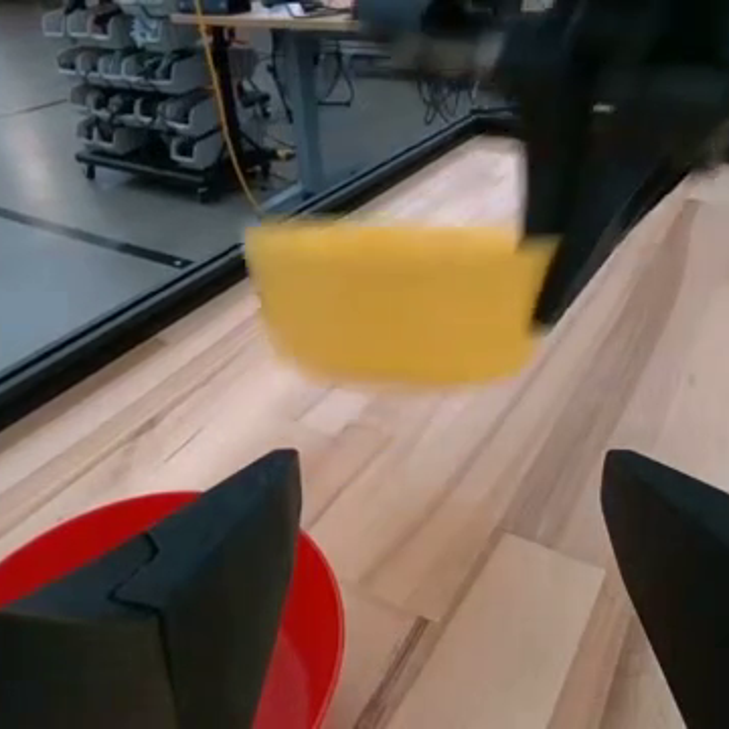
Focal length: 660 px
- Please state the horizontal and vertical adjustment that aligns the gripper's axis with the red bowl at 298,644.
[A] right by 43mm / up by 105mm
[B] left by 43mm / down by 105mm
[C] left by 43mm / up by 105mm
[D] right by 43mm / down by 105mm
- B
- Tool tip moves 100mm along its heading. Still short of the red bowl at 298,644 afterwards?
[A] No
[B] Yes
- A
